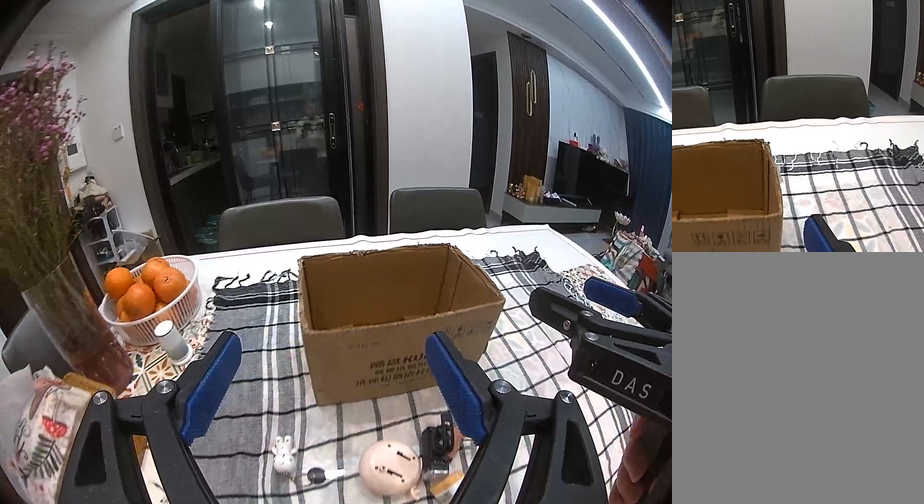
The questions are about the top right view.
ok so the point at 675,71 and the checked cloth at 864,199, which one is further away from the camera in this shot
the point at 675,71
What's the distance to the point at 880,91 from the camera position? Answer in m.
3.31 m
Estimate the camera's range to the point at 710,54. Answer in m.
1.47 m
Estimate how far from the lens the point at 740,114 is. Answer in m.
1.71 m
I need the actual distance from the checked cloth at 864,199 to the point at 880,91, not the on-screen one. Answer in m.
3.11 m
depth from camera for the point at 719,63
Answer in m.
1.52 m
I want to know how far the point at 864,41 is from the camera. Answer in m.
1.54 m
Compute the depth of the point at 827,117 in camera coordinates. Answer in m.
0.80 m
